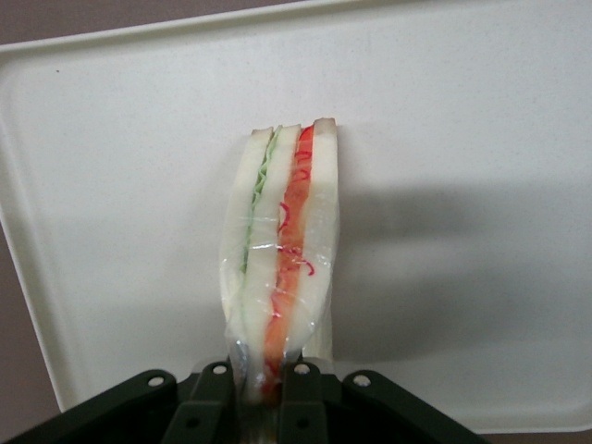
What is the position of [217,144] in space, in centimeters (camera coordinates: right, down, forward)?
(-4.7, -4.8, 20.8)

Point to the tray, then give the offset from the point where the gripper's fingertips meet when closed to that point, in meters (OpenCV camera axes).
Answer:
(462, 184), offset (0.105, -0.076, 0.039)

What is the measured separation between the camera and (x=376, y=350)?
9.14 inches

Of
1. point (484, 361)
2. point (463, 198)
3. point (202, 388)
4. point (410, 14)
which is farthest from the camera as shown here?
point (484, 361)

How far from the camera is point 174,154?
0.212m

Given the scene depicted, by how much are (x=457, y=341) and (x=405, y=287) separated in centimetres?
5.0

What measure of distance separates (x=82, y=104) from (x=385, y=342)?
0.770 ft

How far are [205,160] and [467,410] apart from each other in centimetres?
23.4

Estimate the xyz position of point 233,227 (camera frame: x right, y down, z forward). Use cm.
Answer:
(-2.6, 0.0, 14.5)

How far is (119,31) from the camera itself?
198 mm

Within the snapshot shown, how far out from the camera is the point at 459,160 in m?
0.200

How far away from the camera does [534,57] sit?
7.27 inches

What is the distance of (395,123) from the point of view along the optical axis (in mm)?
198

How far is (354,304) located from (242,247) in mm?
111

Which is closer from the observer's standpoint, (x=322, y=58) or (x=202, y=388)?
(x=202, y=388)

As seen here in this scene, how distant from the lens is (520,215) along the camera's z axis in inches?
8.05

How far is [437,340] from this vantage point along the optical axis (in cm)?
22.7

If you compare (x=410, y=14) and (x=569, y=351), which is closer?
(x=410, y=14)

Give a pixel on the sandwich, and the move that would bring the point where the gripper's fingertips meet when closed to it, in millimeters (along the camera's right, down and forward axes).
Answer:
[282,240], offset (6, -47, -25)
